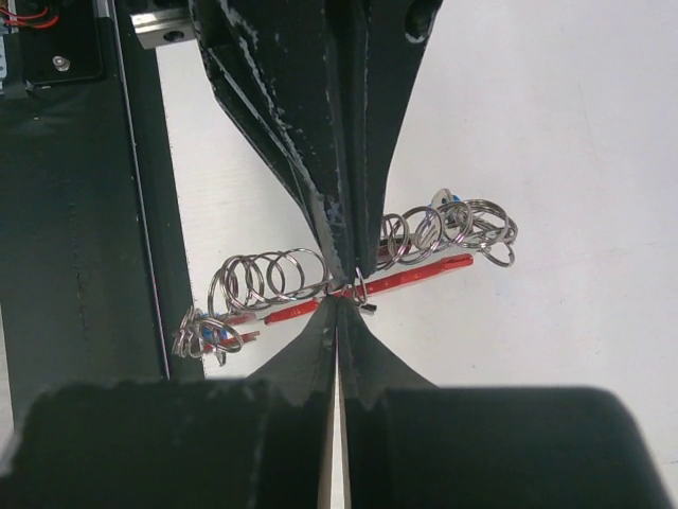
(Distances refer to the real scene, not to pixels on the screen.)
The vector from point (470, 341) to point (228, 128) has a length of 32.2 cm.
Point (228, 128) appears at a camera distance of 40.8 cm.
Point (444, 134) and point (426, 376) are 25.0 cm apart.
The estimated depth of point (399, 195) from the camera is 42.1 cm.
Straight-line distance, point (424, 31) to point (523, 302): 38.5 cm.
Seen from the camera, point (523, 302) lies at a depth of 42.5 cm.
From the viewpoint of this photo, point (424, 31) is 9.3 cm away.
